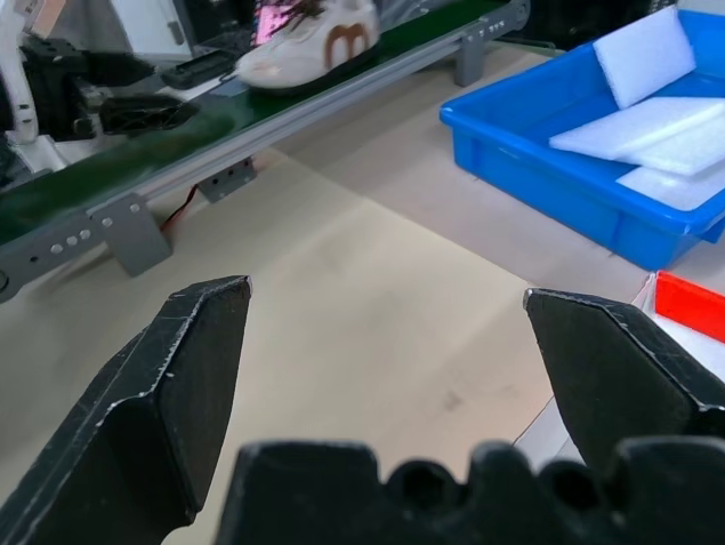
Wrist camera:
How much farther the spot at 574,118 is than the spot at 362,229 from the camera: 78 millimeters.
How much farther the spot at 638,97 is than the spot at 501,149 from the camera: 105 millimeters.
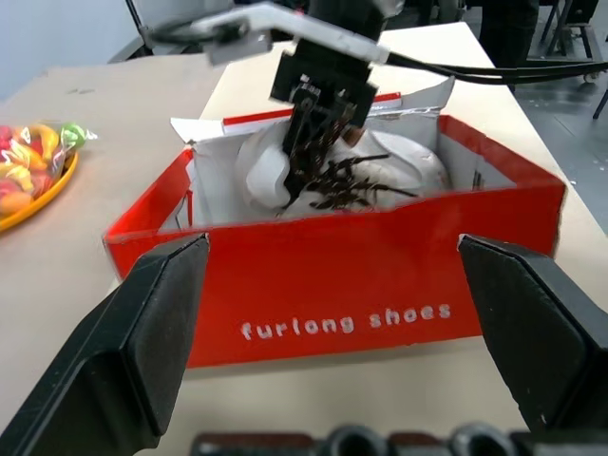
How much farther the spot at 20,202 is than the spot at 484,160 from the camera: 115 millimeters.
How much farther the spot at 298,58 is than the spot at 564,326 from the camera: 129 millimeters.
